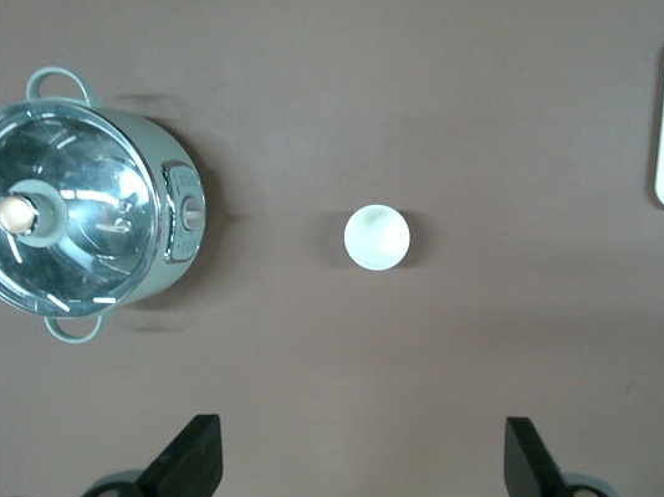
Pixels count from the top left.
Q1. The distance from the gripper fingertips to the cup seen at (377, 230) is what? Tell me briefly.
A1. Approximately 41.6 cm.

